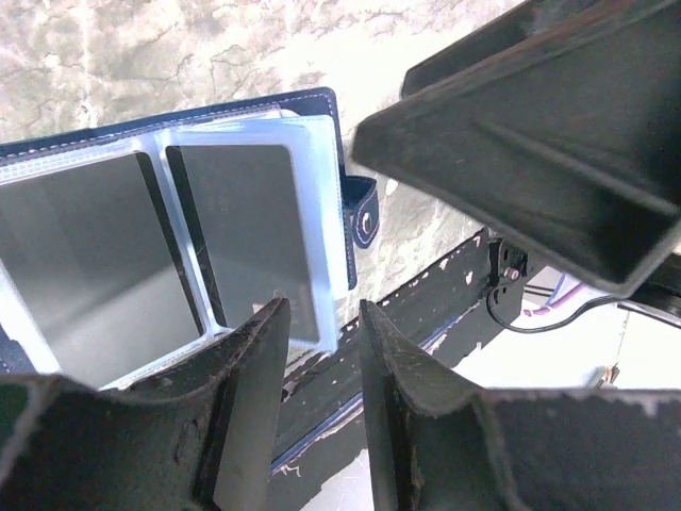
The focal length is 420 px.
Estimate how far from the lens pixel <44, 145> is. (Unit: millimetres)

137

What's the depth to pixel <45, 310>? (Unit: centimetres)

14.9

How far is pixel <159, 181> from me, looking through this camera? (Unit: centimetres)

15.6

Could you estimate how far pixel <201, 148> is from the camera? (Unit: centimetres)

14.8

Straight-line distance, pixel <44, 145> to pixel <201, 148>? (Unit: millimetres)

50

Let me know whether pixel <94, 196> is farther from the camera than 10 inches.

No.

